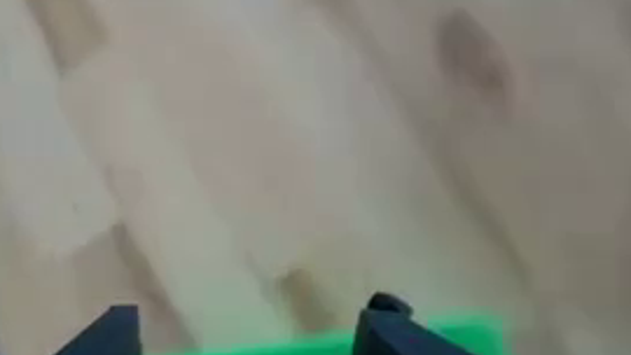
[request] distance from camera to point (223, 211)?
[reply] Approx. 32.2 cm
[request] What's the straight distance from point (304, 26) over to point (99, 253)?
[reply] Approx. 13.3 cm
[request] Tell me how far into the scene point (559, 176) sits, measured from the camera.
[reply] Approx. 30.2 cm
[request] distance camera point (33, 117)
[reply] Approx. 33.6 cm
[request] How far does the camera sit from point (99, 253)?
[reply] Approx. 33.0 cm
[request] Calculate the distance from point (157, 17) to point (33, 117).
[reply] Approx. 7.5 cm
